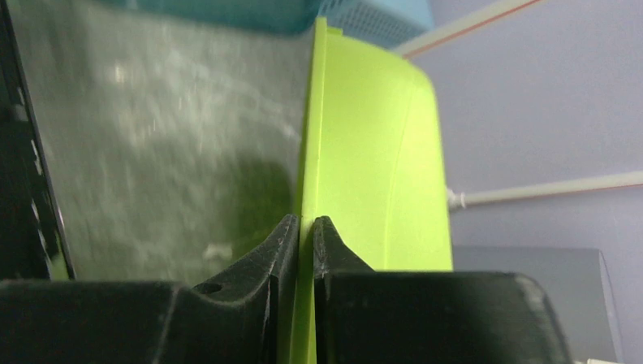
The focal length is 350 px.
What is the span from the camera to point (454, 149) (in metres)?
0.77

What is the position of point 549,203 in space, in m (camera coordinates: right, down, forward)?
(0.442, 0.042, 0.679)

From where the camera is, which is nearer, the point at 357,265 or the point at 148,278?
the point at 357,265

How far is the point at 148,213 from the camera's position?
30.5 centimetres

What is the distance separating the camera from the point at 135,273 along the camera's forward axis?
290mm

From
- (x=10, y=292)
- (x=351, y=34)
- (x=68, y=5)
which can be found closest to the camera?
(x=10, y=292)

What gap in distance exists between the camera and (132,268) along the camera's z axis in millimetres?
288

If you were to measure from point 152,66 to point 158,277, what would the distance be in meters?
0.19

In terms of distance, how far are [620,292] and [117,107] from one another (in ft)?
2.73

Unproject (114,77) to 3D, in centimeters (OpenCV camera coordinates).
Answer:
(-18.0, -9.1, 30.3)

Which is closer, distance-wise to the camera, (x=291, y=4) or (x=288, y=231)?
(x=288, y=231)

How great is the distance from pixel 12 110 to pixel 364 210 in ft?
0.85

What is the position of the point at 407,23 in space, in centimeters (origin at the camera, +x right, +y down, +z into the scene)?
(15.5, -28.3, 62.7)

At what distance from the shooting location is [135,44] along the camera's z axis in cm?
32.2

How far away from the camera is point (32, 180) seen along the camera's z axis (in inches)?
9.75

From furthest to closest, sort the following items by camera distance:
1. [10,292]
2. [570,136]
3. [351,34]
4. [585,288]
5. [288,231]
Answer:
[570,136] > [351,34] > [585,288] > [288,231] > [10,292]

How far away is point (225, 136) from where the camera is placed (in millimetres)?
378

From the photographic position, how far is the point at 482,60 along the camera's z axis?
2.329ft

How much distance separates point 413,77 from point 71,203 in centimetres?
26.2

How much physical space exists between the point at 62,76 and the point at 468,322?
338mm

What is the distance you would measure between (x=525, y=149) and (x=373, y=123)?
64.0 centimetres

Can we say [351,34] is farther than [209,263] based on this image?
Yes

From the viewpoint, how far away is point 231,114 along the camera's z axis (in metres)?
0.39
